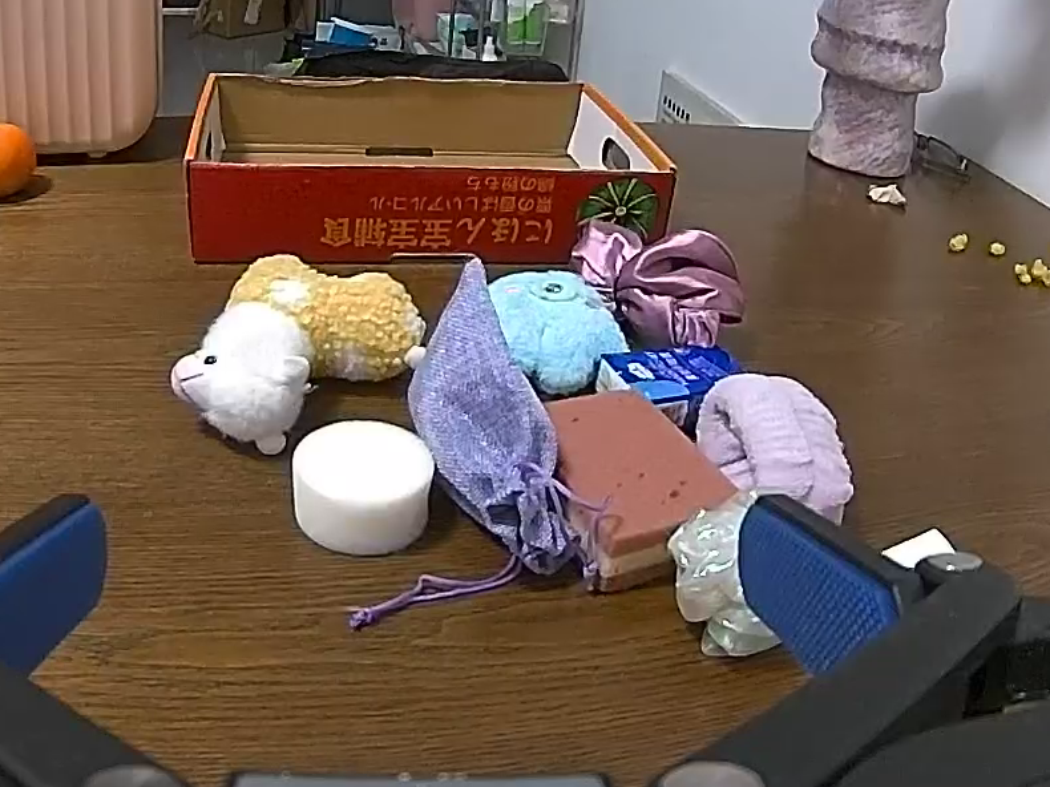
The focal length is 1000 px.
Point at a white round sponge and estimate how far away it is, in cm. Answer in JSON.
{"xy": [362, 484], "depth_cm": 40.5}
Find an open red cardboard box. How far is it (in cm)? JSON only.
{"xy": [432, 202], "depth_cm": 65.2}
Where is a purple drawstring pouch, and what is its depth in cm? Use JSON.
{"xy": [485, 422], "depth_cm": 42.1}
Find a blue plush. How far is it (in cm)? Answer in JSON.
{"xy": [552, 329], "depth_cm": 53.9}
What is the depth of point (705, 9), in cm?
176.3
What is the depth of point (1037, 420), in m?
0.529
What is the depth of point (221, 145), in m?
0.804
